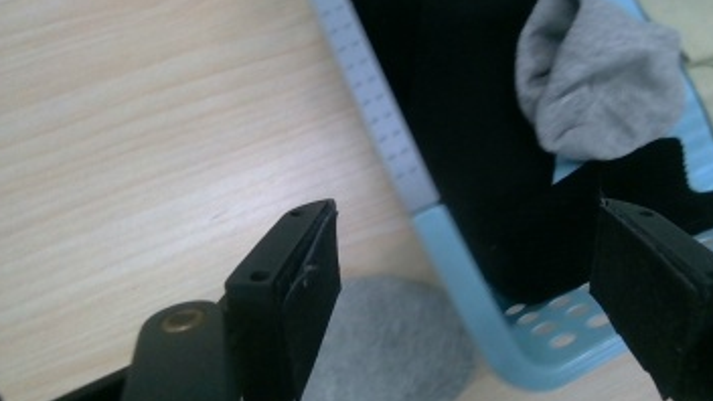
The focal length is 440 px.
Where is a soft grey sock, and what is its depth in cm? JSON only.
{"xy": [600, 92], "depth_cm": 20.0}
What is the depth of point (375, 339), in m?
0.200
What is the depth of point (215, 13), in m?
0.206
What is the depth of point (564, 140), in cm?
19.7
